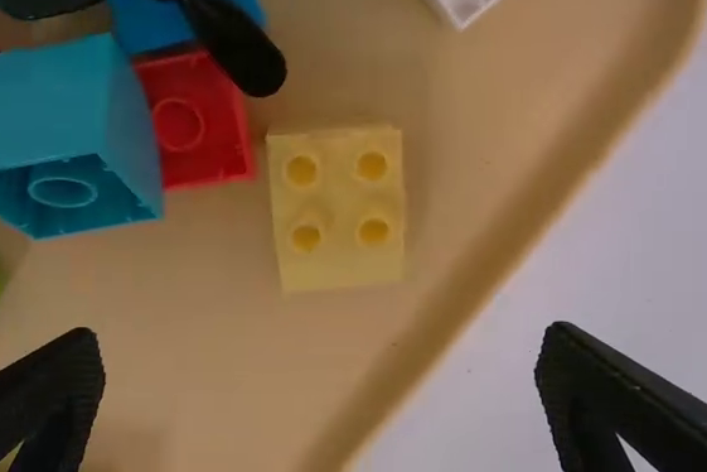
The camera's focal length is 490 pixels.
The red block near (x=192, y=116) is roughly 0.023 metres across.
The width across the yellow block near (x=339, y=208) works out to 0.033 metres.
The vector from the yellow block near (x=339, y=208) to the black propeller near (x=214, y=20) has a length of 0.052 metres.
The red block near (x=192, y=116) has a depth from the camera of 0.122 metres.
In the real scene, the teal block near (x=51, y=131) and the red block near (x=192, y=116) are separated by 0.035 metres, point to point.
